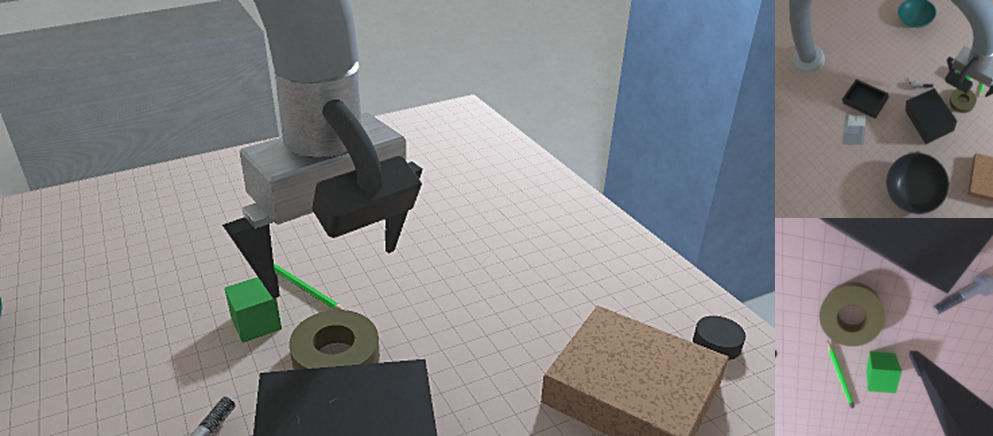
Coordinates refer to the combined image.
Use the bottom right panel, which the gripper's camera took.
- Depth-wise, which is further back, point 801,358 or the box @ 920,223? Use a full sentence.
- Of the pair point 801,358 and the box @ 920,223, the one farther out is point 801,358.
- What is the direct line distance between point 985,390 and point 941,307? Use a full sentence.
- Point 985,390 and point 941,307 are 16.9 cm apart.
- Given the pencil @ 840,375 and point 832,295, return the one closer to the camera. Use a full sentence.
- Comparing the pencil @ 840,375 with point 832,295, the nearer to the camera is point 832,295.
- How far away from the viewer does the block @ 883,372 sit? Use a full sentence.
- The range from the camera to the block @ 883,372 is 18.5 cm.
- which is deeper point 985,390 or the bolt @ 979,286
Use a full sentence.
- Ranking point 985,390 and the bolt @ 979,286 by depth, the farther comes out as point 985,390.
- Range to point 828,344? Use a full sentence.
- From the lens, point 828,344 is about 19.0 cm away.
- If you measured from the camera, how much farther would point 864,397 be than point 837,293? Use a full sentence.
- Behind point 837,293, at a greater camera distance, sits point 864,397, by 9.4 cm.
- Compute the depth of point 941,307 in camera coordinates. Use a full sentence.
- The camera sees point 941,307 at a depth of 18.1 cm.
